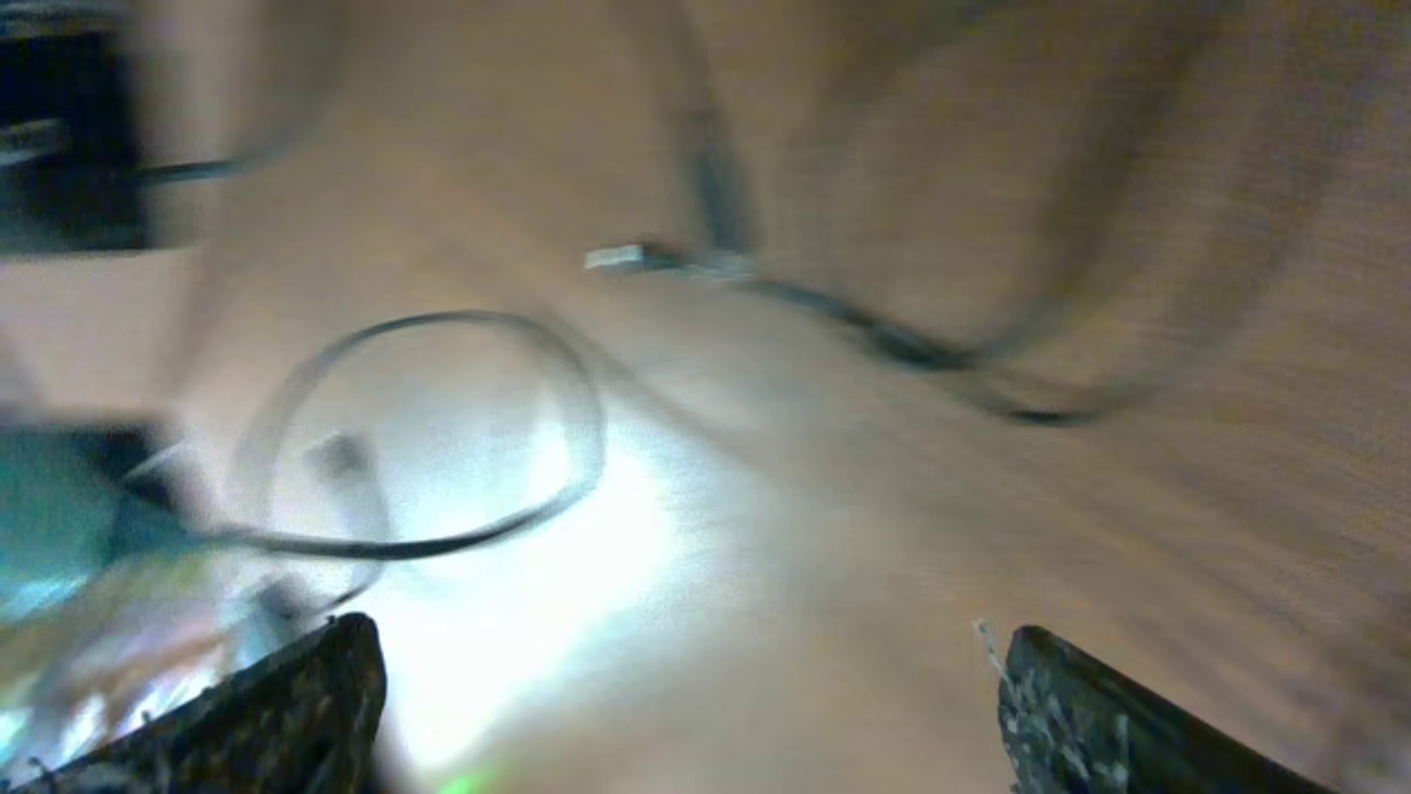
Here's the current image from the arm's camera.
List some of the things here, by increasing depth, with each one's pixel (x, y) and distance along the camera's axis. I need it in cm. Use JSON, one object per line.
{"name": "black cable", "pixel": [1286, 170], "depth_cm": 16.2}
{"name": "black cable", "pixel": [671, 45], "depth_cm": 28.8}
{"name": "black cable", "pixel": [325, 58], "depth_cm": 50.6}
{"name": "black cable", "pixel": [259, 451], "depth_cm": 54.5}

